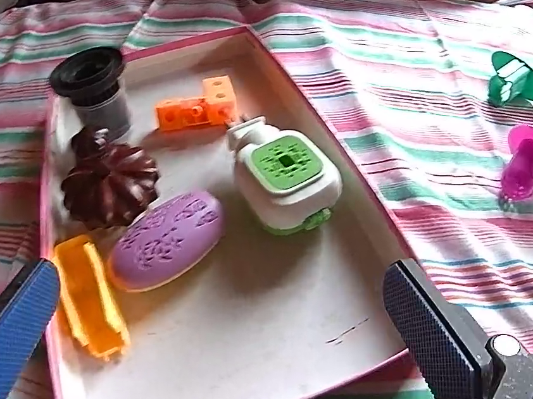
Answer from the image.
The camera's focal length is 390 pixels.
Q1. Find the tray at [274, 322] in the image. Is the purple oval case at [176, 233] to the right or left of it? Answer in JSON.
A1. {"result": "left"}

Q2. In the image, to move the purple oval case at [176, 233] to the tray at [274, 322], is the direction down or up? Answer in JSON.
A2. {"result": "down"}

